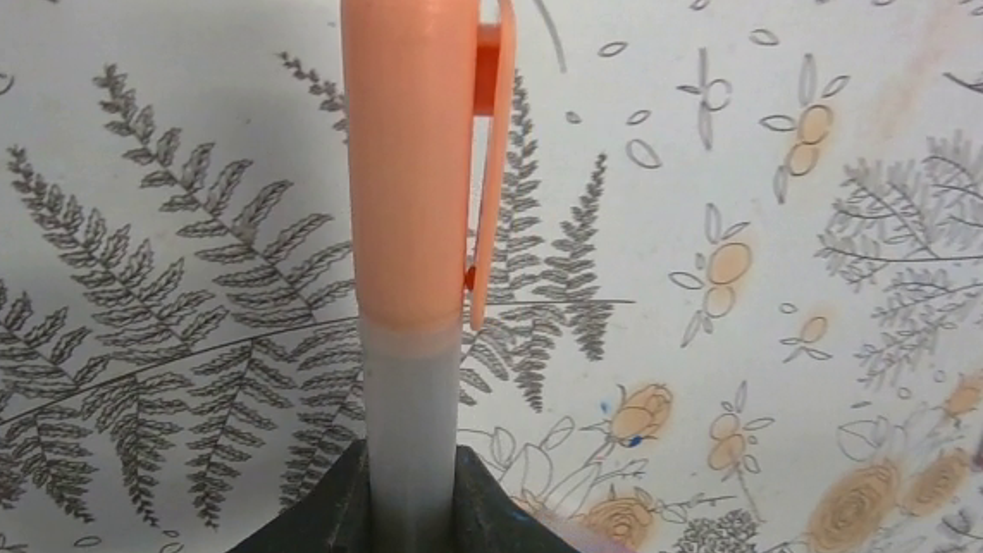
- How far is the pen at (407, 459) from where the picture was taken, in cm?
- 10.2 cm
